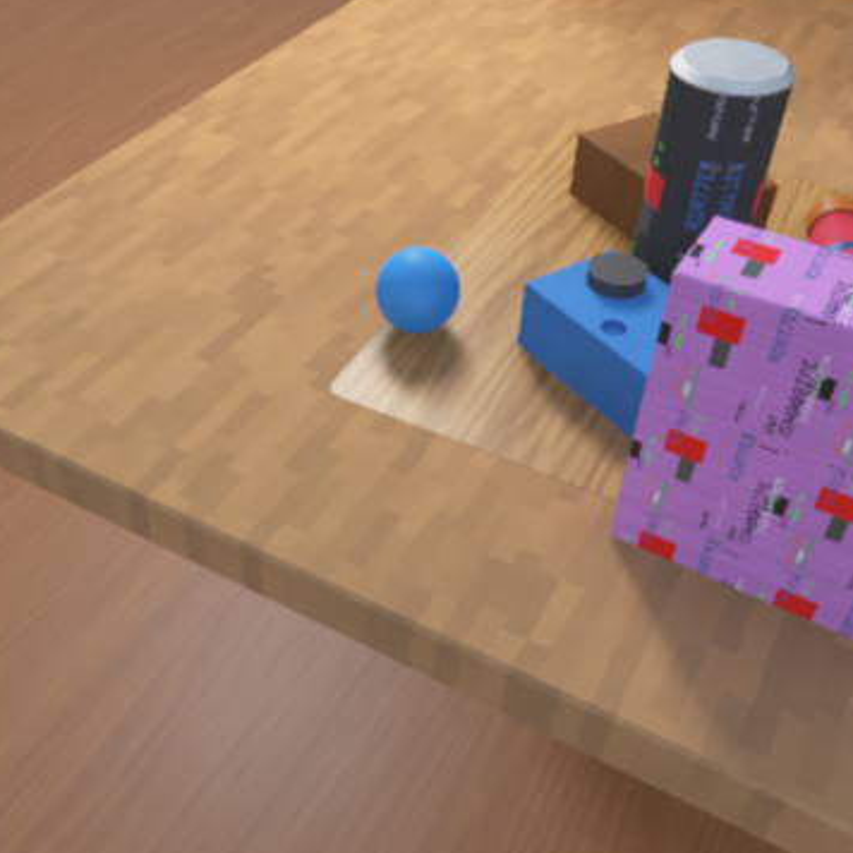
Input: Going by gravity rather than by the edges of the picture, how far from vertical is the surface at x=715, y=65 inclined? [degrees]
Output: 88
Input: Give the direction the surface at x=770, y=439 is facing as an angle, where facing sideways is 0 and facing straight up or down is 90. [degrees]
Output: 0
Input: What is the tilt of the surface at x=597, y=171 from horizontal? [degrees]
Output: 90
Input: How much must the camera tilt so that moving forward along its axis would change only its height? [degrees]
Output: 48
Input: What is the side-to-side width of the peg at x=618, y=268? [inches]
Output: 1.1
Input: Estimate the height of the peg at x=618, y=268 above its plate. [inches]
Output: 0.3
